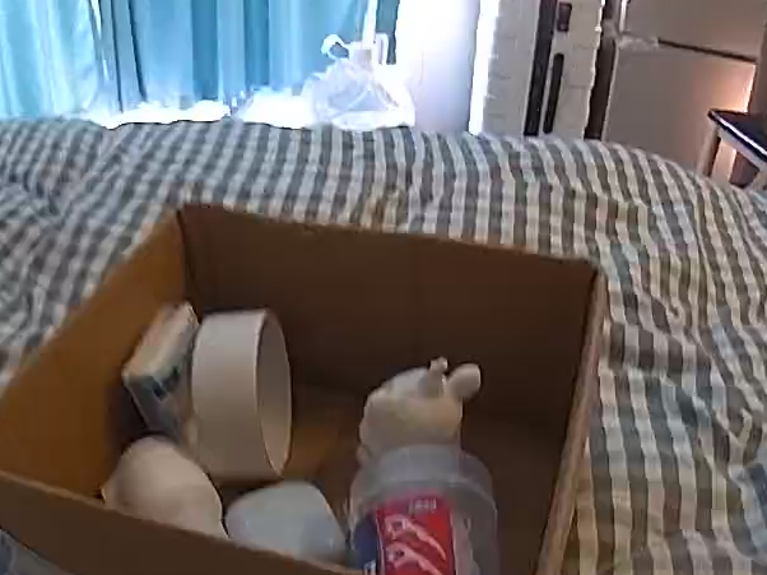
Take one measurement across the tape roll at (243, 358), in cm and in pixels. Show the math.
Actual span ≈ 7.8 cm
Edge pixels: (241, 312), (241, 481)
Span in the image = 481 - 312 = 169 px
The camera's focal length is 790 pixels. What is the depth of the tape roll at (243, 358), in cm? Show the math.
Distance from the camera = focal length · actual span / span in the image = 790 · 7.8 / 169 = 36.5 cm
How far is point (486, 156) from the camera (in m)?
0.627
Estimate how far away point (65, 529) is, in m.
0.271
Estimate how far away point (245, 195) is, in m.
0.594
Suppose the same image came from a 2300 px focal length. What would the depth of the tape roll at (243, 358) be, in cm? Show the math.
Distance from the camera = focal length · actual span / span in the image = 2300 · 7.8 / 169 = 106.2 cm
